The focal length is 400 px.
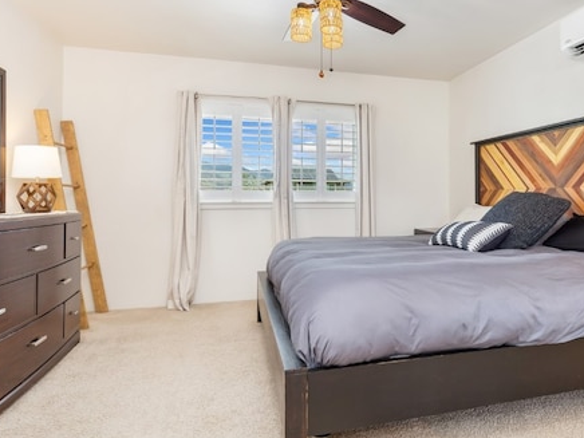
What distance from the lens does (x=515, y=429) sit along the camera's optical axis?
1.70 m

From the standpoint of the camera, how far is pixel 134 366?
2.66 meters

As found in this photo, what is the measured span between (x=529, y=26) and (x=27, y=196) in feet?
12.8

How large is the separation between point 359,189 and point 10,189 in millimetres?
2904

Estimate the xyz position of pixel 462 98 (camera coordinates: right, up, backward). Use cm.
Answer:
(188, 133, -417)

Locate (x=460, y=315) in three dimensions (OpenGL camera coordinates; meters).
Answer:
(0.66, -0.38, -1.53)

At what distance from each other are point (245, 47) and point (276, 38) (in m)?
0.38

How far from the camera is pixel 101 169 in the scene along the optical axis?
13.1 feet

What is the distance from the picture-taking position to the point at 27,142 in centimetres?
332

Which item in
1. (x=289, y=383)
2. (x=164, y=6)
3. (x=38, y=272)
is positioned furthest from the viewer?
(x=164, y=6)

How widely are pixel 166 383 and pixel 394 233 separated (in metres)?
2.86

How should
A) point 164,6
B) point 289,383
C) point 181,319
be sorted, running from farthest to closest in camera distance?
point 181,319 → point 164,6 → point 289,383

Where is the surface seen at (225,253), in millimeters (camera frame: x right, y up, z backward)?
(-638, -340, -4162)

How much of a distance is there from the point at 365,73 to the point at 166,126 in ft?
6.93

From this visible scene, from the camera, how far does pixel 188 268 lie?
13.1ft

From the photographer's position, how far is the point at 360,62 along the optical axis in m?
3.91

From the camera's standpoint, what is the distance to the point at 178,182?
156 inches

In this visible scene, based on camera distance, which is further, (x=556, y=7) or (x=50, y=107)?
(x=50, y=107)

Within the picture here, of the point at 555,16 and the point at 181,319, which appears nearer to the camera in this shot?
the point at 555,16

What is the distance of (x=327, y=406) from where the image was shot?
146cm

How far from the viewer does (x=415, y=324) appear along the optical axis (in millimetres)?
1502

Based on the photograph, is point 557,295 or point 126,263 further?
point 126,263

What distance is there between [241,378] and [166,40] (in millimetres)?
2861
